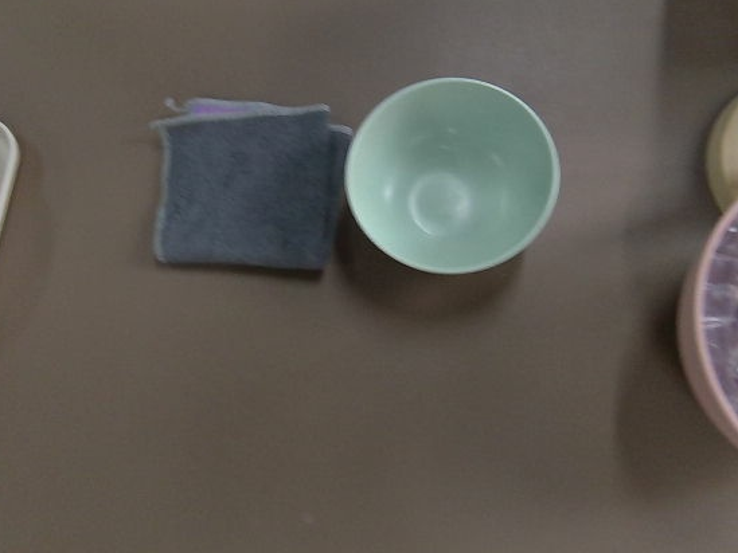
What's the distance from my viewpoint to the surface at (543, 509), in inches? 15.6 in
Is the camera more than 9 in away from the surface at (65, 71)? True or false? true
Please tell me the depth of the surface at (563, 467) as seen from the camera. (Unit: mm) 400 mm
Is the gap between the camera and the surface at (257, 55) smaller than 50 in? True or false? true
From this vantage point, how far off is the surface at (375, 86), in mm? 476 mm
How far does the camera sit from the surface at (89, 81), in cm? 49.2 cm
